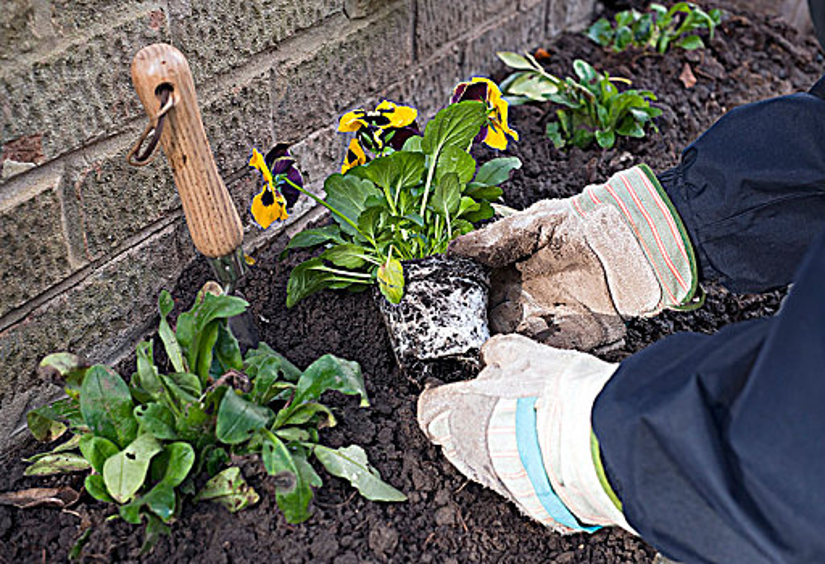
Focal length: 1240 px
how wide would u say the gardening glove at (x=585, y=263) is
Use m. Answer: 0.14
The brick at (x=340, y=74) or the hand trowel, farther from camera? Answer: brick
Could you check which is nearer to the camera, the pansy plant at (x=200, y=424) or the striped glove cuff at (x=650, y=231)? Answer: pansy plant
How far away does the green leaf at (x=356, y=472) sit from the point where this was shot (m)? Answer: 0.72
